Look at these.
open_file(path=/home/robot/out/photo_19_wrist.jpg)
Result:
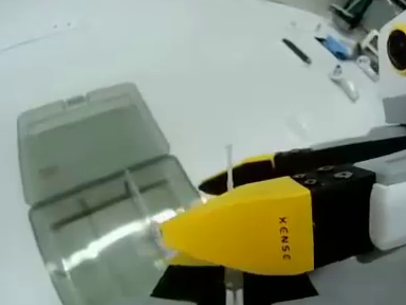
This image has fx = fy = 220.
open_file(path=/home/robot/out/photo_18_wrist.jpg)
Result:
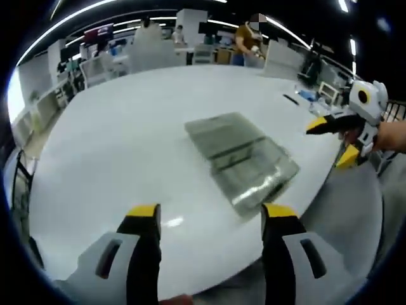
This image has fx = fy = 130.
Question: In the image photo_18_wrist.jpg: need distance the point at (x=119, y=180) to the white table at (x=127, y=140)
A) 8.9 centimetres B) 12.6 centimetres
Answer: B

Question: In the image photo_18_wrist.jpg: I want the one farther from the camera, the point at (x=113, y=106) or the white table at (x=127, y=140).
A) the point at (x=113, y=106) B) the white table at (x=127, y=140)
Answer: A

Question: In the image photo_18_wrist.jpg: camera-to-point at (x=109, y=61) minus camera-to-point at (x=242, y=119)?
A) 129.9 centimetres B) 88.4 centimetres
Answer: B

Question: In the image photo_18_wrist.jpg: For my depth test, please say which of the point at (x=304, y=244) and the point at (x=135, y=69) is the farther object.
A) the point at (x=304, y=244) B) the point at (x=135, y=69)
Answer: B

